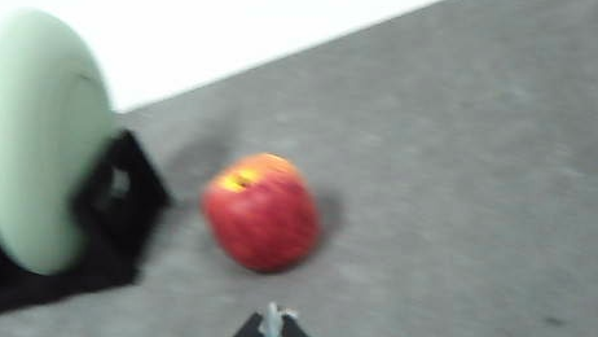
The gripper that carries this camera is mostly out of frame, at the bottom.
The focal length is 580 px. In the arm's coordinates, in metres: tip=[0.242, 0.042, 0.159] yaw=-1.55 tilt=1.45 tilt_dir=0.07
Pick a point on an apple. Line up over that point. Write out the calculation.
Apple: at (259, 206)
Going straight down, the gripper lands: below the picture
Gap right in the picture ≈ -0.040 m
Gap up in the picture ≈ 0.214 m
Picture right, in the arm's axes = (cos(yaw), sin(yaw)) = (cos(-1.55), sin(-1.55)) = (0.021, -1.000)
Picture up, in the arm's axes = (-sin(yaw), cos(yaw)) = (1.000, 0.021)
Move = gap right × picture right + gap up × picture up = -0.040 × (0.021, -1.000) + 0.214 × (1.000, 0.021) = (0.213, 0.044) m
Goal = tip + move = (0.242, 0.042) + (0.213, 0.044) = (0.455, 0.086) m
Distance to move = √(0.213² + 0.044²) = 0.217 m
Lined up already (within 0.02 m)? 0.217 ≥ 0.02, so no
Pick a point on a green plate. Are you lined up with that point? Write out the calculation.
Green plate: at (43, 126)
Going straight down, the gripper lands: below the picture
Gap right in the picture ≈ -0.163 m
Gap up in the picture ≈ 0.262 m
Picture right, in the arm's axes = (cos(yaw), sin(yaw)) = (cos(-1.55), sin(-1.55)) = (0.021, -1.000)
Picture up, in the arm's axes = (-sin(yaw), cos(yaw)) = (1.000, 0.021)
Move = gap right × picture right + gap up × picture up = -0.163 × (0.021, -1.000) + 0.262 × (1.000, 0.021) = (0.259, 0.169) m
Goal = tip + move = (0.242, 0.042) + (0.259, 0.169) = (0.501, 0.211) m
Distance to move = √(0.259² + 0.169²) = 0.309 m
Lined up (within 0.02 m)? 0.309 ≥ 0.02, so no
